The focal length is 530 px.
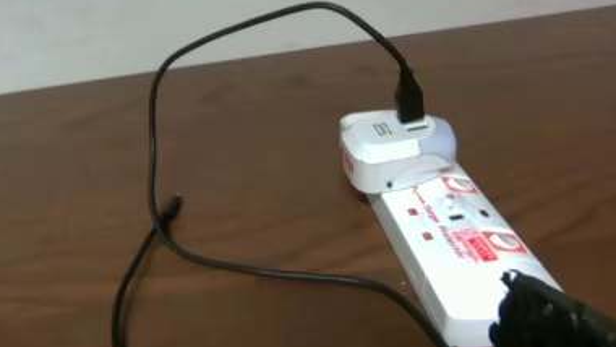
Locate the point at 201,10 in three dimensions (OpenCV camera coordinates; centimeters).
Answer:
(-11.5, -17.6, 54.9)

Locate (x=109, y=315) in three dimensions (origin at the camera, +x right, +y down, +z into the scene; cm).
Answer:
(-11.8, 8.5, 30.3)

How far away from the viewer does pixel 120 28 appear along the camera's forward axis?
1.771 feet

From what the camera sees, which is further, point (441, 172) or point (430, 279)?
point (441, 172)

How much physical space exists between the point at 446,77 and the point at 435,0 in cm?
12.5

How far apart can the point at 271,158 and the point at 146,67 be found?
0.23 metres

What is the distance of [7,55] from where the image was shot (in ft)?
1.74

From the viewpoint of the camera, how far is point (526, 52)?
55.6 centimetres

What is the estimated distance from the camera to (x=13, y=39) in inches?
20.53

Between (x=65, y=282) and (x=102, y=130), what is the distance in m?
0.20

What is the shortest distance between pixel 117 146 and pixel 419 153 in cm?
26.4

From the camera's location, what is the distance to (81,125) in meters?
0.49

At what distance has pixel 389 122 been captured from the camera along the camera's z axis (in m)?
0.36

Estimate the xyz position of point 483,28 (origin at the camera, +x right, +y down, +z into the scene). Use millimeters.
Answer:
(193, -163, 613)

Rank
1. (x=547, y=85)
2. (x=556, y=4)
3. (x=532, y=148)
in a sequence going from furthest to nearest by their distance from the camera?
1. (x=556, y=4)
2. (x=547, y=85)
3. (x=532, y=148)

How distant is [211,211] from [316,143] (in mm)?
113

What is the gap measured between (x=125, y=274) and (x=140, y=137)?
0.564 ft

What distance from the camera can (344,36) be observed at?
1.985 feet

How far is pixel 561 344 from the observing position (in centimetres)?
8.4

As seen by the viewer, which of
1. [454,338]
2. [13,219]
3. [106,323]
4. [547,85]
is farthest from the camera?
[547,85]

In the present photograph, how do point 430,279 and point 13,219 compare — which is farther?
point 13,219

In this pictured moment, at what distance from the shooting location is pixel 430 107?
480 millimetres

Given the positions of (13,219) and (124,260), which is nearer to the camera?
(124,260)
